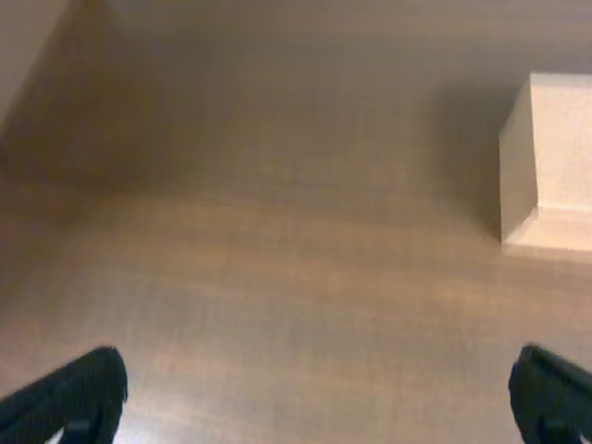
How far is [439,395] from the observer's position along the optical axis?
1.163ft

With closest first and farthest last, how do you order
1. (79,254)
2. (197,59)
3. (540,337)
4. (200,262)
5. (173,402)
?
(540,337)
(173,402)
(200,262)
(79,254)
(197,59)

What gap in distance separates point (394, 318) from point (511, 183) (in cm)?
17.9

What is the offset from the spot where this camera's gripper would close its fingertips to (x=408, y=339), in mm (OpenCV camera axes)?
(103, 79, 283)

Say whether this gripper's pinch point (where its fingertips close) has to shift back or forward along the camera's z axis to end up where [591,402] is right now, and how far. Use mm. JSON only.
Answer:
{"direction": "back", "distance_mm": 31}

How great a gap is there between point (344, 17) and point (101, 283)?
46.5 centimetres

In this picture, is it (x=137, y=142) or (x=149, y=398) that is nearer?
(x=149, y=398)

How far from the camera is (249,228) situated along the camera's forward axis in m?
0.454

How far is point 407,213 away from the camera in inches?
16.81

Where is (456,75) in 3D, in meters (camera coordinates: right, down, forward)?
(0.202, -0.183, 0.486)

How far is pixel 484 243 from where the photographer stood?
0.399m

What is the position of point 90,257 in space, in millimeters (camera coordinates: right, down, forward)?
(-235, 41, 478)

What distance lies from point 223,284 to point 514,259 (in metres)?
0.302

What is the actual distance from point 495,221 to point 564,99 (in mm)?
132

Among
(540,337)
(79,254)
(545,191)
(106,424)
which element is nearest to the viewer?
(106,424)

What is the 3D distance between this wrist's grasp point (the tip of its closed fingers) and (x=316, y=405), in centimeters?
30.9

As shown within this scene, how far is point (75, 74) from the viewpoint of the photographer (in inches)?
23.78

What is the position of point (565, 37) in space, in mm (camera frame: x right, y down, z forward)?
(342, -235, 480)

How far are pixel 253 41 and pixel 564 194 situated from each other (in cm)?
44.7

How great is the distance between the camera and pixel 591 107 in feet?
1.072

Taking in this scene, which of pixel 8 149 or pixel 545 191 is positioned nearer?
pixel 545 191

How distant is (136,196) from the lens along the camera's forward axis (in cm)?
49.9

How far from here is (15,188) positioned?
1.763 ft

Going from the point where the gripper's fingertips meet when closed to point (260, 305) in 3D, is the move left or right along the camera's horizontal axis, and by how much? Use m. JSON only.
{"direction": "left", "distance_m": 0.042}

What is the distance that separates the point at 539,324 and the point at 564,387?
347 mm

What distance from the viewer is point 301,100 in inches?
20.17
